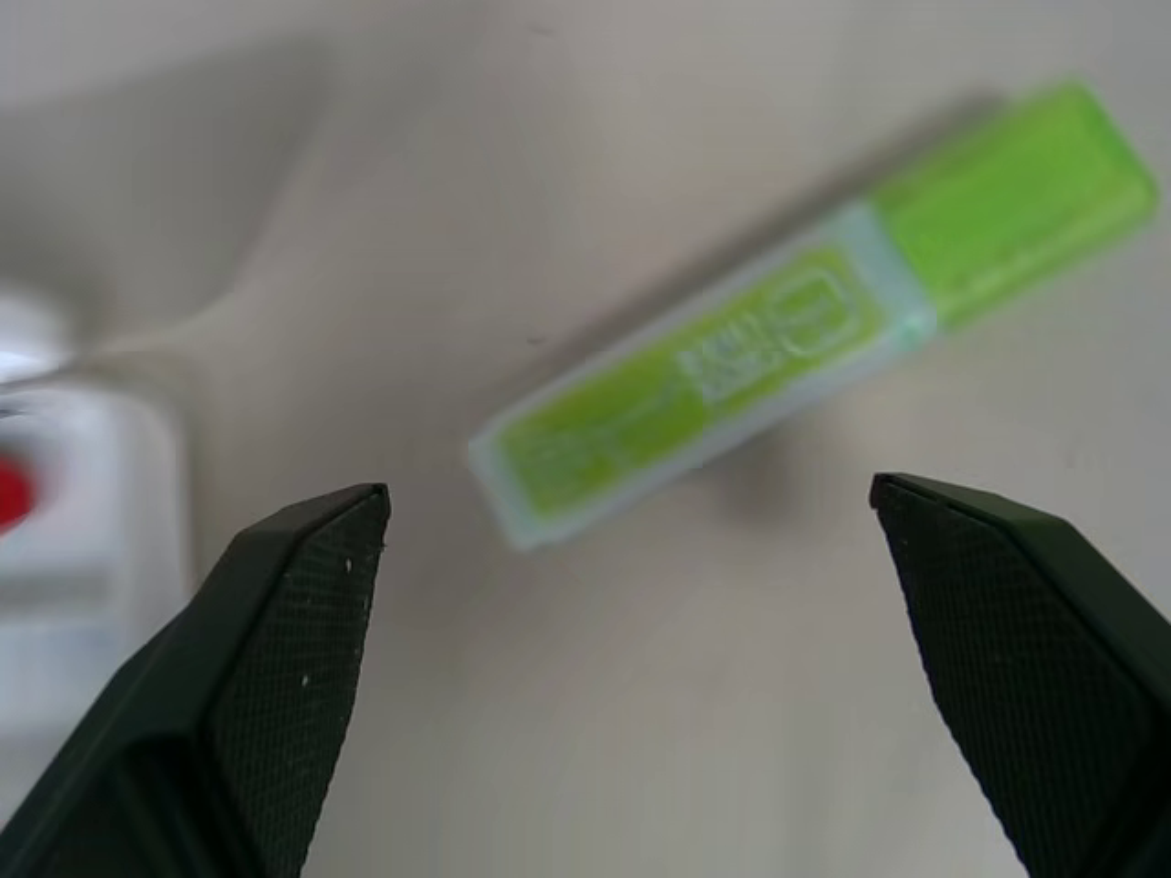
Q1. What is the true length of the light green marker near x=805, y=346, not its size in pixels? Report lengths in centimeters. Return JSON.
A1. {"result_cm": 10.4}

